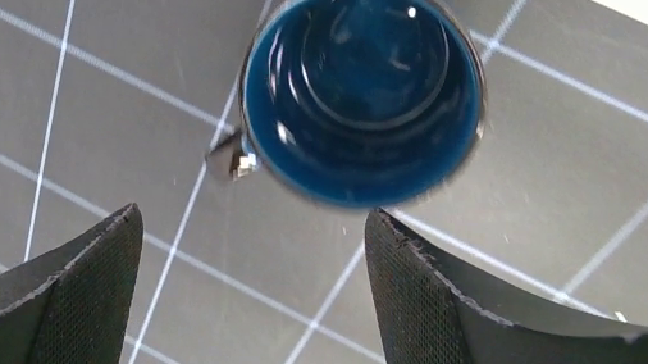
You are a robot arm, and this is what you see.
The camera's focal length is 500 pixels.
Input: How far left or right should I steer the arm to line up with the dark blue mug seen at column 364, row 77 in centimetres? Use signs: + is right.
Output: +5.6
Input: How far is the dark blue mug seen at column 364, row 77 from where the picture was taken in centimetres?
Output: 26.4
